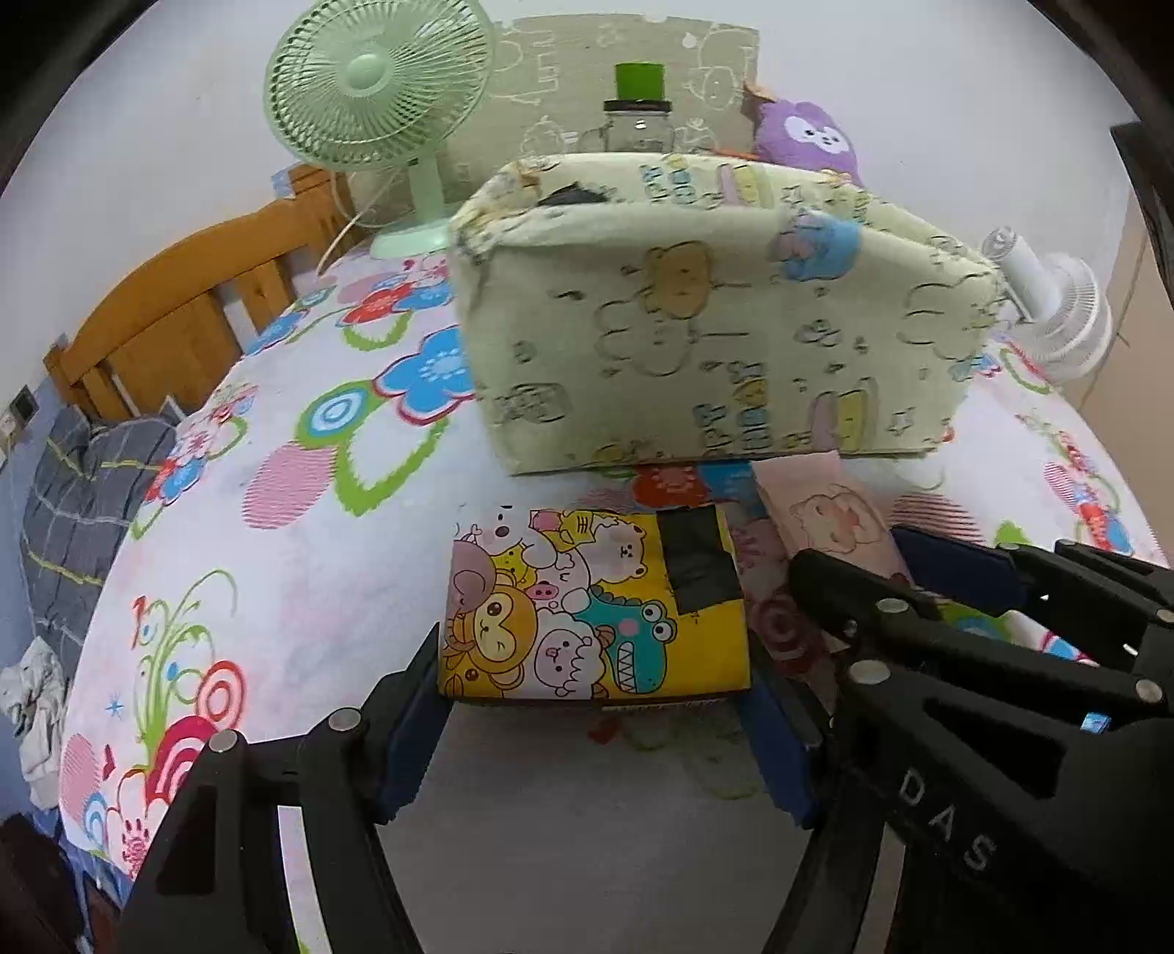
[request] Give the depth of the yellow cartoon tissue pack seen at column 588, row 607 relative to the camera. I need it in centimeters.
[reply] about 10 cm
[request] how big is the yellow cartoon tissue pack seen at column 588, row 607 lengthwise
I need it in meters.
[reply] about 0.07 m
